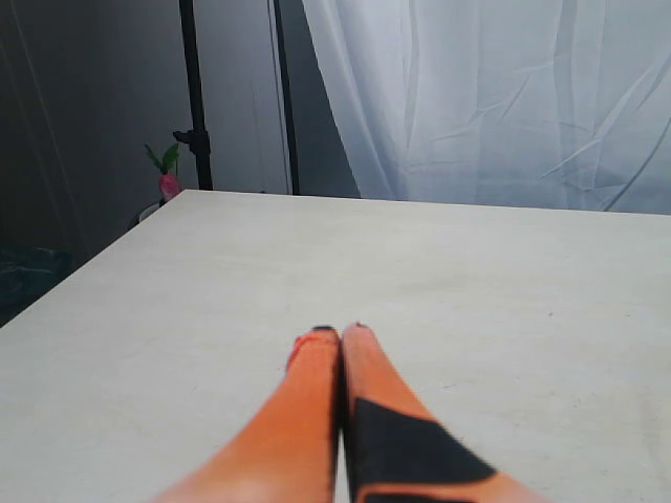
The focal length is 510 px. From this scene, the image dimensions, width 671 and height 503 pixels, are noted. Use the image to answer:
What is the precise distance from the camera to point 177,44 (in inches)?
44.87

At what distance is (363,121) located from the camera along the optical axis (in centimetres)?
79.6

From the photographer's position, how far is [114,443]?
351mm

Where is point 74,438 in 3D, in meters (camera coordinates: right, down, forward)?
(-0.176, 0.144, 0.355)

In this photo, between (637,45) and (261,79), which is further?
(261,79)

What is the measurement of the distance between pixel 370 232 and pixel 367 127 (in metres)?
0.24

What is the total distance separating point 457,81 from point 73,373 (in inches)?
22.45

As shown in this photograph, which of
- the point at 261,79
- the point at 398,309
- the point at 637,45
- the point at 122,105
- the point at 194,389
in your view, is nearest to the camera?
the point at 194,389

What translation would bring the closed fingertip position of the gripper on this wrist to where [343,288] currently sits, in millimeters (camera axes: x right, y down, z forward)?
(7, 29, 391)

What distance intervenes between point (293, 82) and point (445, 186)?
399mm

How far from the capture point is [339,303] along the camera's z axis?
0.49 meters

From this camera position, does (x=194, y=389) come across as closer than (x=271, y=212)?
Yes

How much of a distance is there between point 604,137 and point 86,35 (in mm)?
1110

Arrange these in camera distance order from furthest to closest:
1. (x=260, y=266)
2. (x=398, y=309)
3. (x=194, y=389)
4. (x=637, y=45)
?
(x=637, y=45)
(x=260, y=266)
(x=398, y=309)
(x=194, y=389)

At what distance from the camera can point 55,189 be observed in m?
1.44

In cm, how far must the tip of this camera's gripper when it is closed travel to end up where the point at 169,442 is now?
28.0

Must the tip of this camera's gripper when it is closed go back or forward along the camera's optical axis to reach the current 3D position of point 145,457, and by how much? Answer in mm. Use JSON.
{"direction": "forward", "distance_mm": 220}

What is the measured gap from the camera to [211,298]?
50.3 cm

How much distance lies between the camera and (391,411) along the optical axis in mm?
81

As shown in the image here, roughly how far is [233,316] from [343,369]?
1.287ft

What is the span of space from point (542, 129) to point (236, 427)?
1.866 feet

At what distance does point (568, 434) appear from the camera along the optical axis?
34.7 cm

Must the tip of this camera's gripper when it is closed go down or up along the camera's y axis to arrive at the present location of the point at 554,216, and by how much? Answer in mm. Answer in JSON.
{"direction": "up", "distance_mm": 46}

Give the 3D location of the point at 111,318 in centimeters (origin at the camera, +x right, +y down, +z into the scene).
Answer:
(-20.5, 8.3, 48.0)

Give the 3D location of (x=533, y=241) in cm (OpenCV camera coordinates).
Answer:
(22.4, 1.6, 58.4)

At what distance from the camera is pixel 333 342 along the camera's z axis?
0.11m

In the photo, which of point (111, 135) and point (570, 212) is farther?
point (111, 135)
